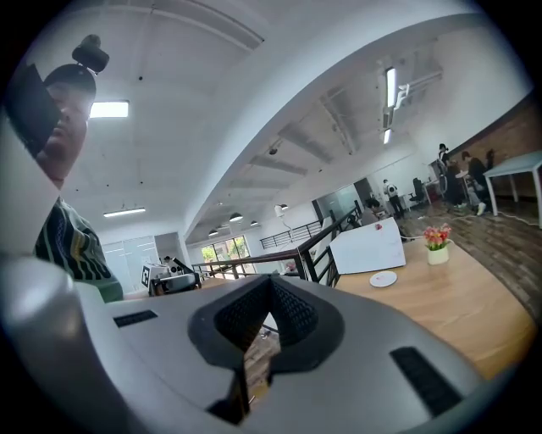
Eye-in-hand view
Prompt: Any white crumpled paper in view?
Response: No

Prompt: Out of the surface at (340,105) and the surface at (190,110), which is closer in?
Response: surface at (190,110)

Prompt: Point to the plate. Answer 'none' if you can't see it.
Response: (384,279)

